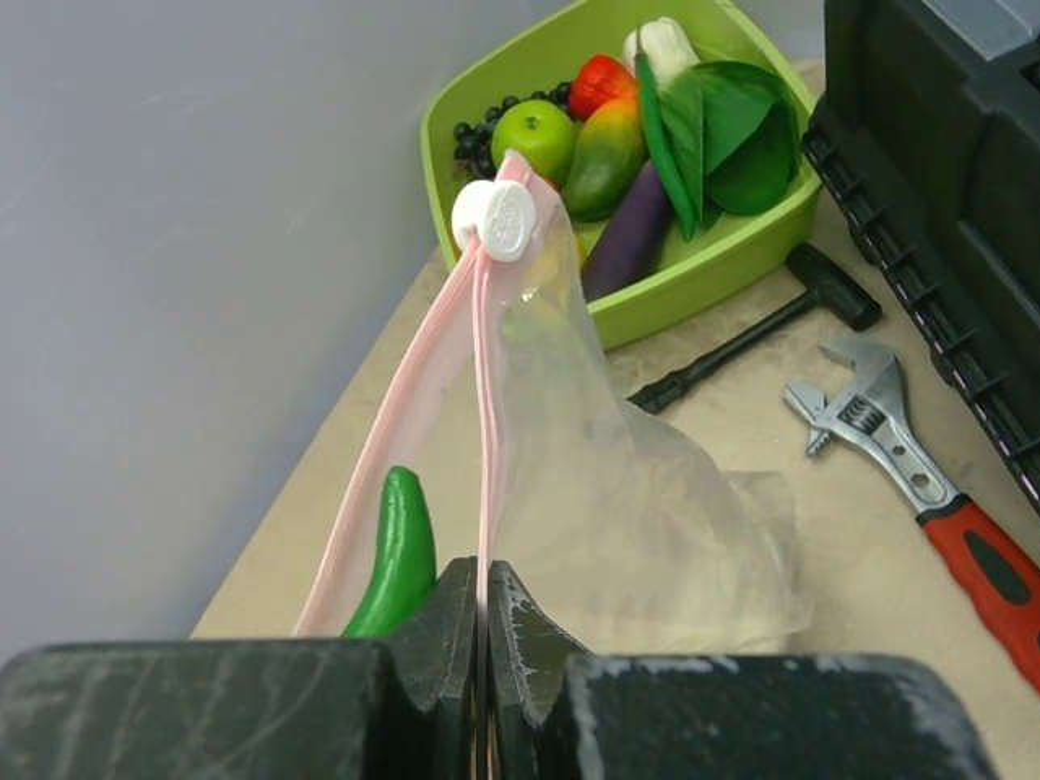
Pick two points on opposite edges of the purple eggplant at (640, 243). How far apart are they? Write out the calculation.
Real size: about 4.4 cm
Opposite edges: (608, 224), (659, 255)
Size in pixels = sqrt((659 - 608)^2 + (255 - 224)^2) = 60 px
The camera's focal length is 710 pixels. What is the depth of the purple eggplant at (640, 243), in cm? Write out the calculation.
Depth = focal length * real size / size in pixels = 710 * 4.4 / 60 = 52.1 cm
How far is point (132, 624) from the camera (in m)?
0.587
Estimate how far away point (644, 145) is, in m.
0.587
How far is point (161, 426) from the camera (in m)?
0.565
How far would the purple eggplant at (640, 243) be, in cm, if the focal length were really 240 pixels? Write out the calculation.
Depth = focal length * real size / size in pixels = 240 * 4.4 / 60 = 17.6 cm
